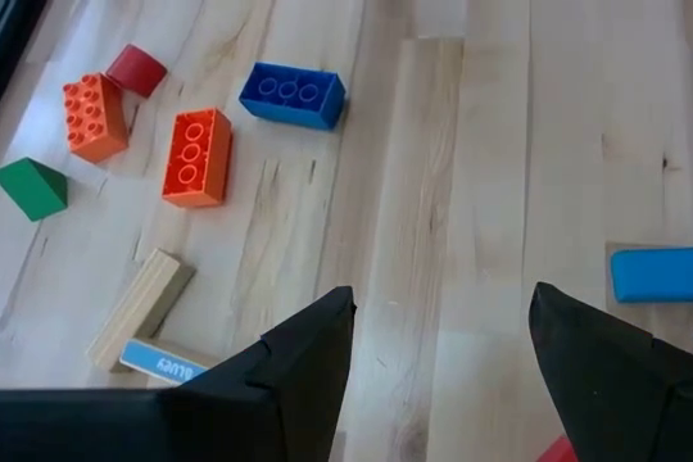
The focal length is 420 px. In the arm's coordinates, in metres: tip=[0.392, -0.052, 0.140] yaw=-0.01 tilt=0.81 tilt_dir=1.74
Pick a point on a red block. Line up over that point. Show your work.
Red block: at (136, 72)
Spot straight below the gripper: (464, 371)
Error right in the image ~ -0.236 m
Error up in the image ~ 0.221 m
Image right, in the arm's axes = (cos(yaw), sin(yaw)) = (cos(-0.01), sin(-0.01)) = (1.000, -0.010)
Image up, in the arm's axes = (-sin(yaw), cos(yaw)) = (0.010, 1.000)
Move = error right * image right + error up * image up = -0.236 * (1.000, -0.010) + 0.221 * (0.010, 1.000) = (-0.234, 0.223) m
New position = tip + move = (0.392, -0.052) + (-0.234, 0.223) = (0.158, 0.171) m
Distance to move = sqrt((-0.234)**2 + 0.223**2) = 0.323 m
Lined up already (within 0.02 m)? 0.323 >= 0.02, so no
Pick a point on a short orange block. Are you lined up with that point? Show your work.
Short orange block: at (202, 135)
Spot straight below the gripper: (464, 371)
Error right in the image ~ -0.164 m
Error up in the image ~ 0.150 m
Image right, in the arm's axes = (cos(yaw), sin(yaw)) = (cos(-0.01), sin(-0.01)) = (1.000, -0.010)
Image up, in the arm's axes = (-sin(yaw), cos(yaw)) = (0.010, 1.000)
Move = error right * image right + error up * image up = -0.164 * (1.000, -0.010) + 0.150 * (0.010, 1.000) = (-0.163, 0.152) m
New position = tip + move = (0.392, -0.052) + (-0.163, 0.152) = (0.229, 0.100) m
Distance to move = sqrt((-0.163)**2 + 0.152**2) = 0.223 m
Lined up (within 0.02 m)? 0.223 >= 0.02, so no
